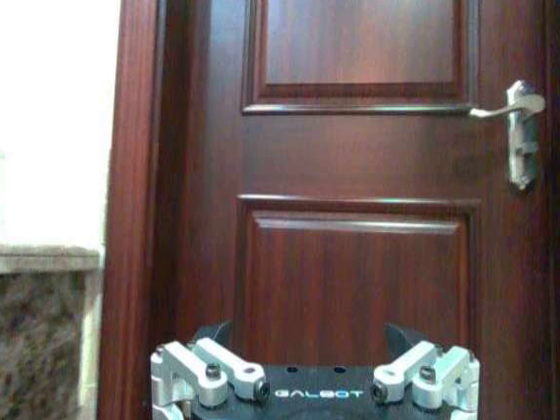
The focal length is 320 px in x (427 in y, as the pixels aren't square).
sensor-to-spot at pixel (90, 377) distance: 0.534 metres
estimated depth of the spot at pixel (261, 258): 0.609 metres
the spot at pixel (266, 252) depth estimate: 0.609 metres
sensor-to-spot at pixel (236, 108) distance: 0.642 metres
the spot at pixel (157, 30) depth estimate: 0.567 metres
